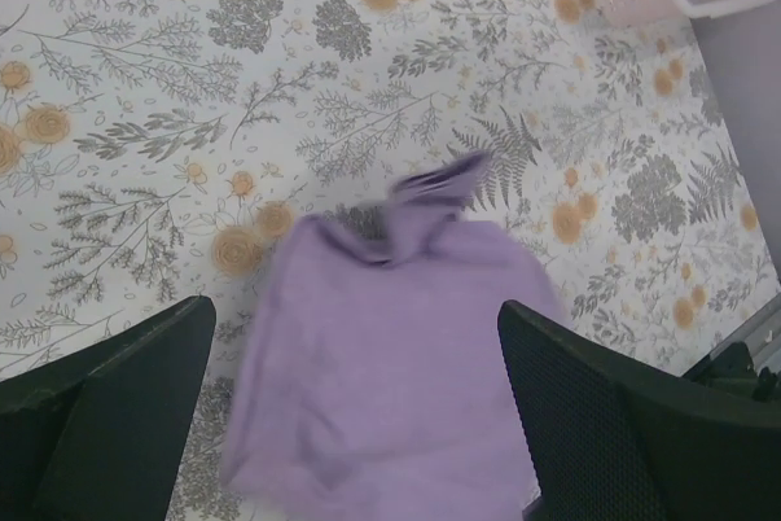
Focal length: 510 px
how much do we shift the wrist sideways to center the fingers on the lavender cloth located at column 373, row 424
1.4 centimetres to the right
How far is the lavender cloth located at column 373, row 424 in front of your fingers, counting only the gripper's forward direction?
around 6.4 centimetres
Side offset from my fingertips to the floral cloth located at column 169, row 93?
14.7 centimetres to the left
how much further does the gripper need to advance to be level with the floral cloth located at column 169, row 93
around 26.2 centimetres
